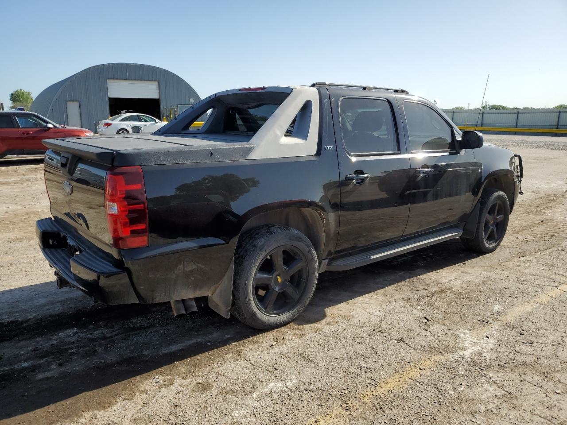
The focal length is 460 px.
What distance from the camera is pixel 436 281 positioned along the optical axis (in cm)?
475

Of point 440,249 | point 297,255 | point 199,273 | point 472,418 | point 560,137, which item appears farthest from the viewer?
point 560,137

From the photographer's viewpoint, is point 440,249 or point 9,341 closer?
point 9,341

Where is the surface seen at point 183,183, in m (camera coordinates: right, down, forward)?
(-0.64, -0.18, 2.90)

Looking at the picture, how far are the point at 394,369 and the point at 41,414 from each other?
2171mm

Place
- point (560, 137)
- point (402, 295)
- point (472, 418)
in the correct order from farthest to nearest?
point (560, 137)
point (402, 295)
point (472, 418)

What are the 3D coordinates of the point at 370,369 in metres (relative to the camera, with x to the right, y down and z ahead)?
(0.58, 1.05, 3.06)

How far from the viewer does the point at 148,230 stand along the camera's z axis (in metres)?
2.81

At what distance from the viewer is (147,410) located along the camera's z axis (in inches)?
104

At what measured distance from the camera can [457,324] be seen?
375cm

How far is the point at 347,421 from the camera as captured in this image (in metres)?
2.55

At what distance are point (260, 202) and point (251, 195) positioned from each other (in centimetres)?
9

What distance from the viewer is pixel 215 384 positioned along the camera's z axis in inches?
114

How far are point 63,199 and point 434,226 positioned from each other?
356 centimetres

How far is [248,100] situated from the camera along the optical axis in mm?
4449

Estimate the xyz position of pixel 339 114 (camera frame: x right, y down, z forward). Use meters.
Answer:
(0.48, -0.84, 3.91)

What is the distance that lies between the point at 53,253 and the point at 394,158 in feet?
9.88

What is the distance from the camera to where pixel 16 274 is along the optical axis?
15.9 feet

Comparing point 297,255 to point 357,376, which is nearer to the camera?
point 357,376

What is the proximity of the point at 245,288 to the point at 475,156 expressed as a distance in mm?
3239

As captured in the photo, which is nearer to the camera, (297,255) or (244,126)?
(297,255)

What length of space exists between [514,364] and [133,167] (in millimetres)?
2845

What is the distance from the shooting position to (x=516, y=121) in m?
39.5
